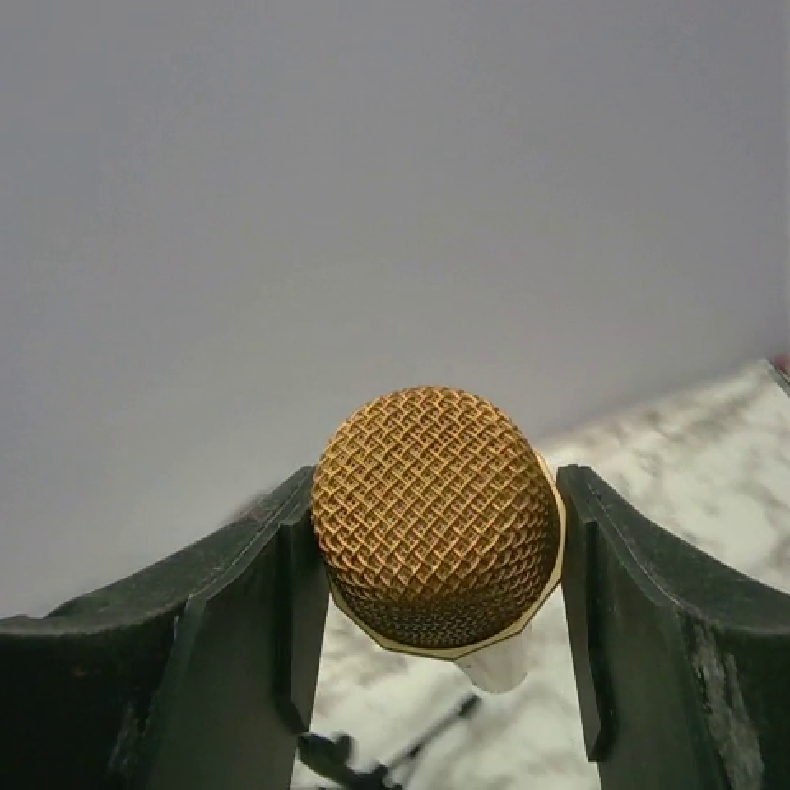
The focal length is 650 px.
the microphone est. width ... 5 centimeters
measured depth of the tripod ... 44 centimeters
